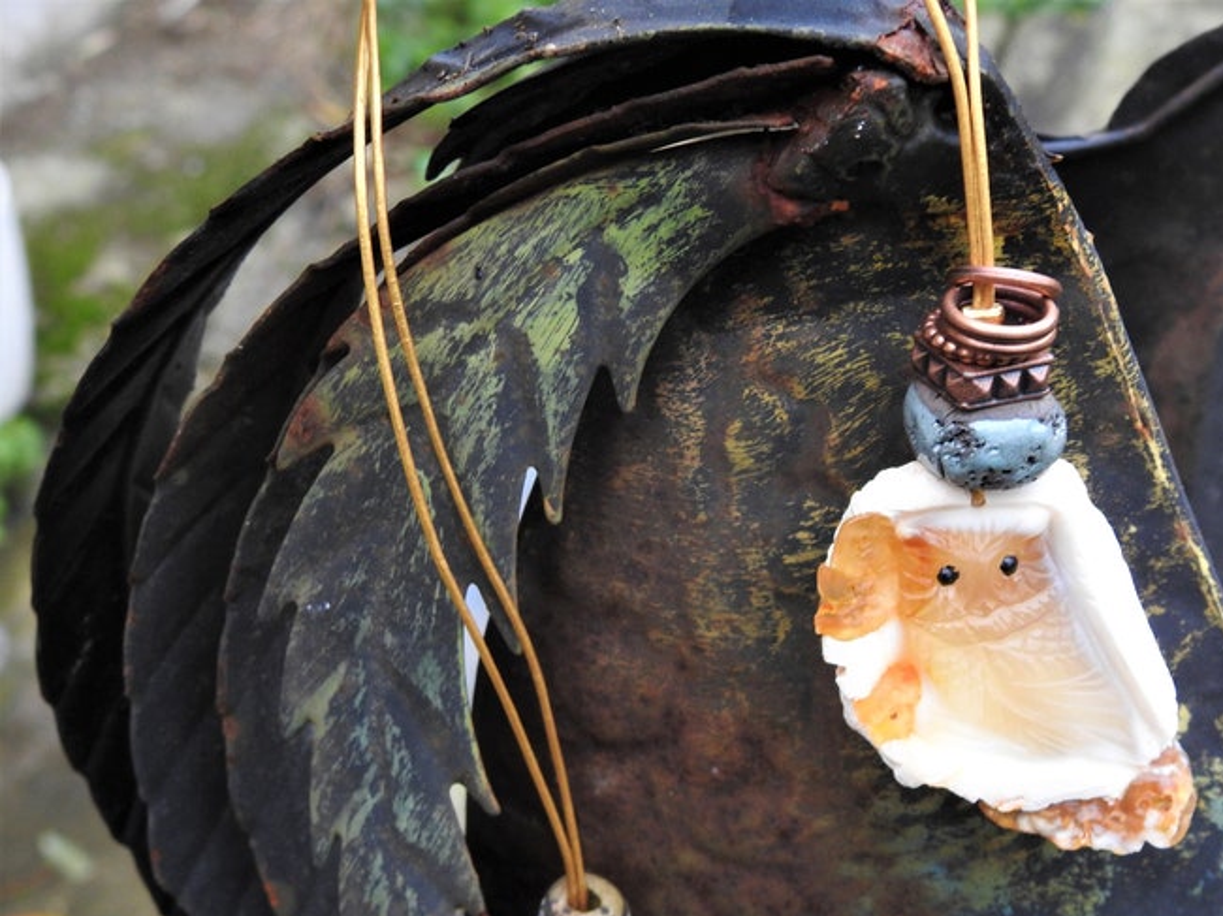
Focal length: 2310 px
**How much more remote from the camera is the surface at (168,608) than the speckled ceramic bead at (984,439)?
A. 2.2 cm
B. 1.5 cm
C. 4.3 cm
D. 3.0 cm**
C.

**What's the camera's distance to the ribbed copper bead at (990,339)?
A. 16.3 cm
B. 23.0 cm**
B.

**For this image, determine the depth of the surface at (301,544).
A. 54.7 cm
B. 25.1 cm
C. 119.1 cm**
B.

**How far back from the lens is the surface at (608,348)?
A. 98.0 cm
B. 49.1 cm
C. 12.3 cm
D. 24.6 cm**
D.

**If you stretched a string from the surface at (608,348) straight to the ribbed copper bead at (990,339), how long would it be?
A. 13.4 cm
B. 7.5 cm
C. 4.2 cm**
C.

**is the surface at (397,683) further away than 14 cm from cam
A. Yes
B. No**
A.

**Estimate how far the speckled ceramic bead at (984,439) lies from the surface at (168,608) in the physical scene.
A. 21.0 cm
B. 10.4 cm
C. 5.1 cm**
B.

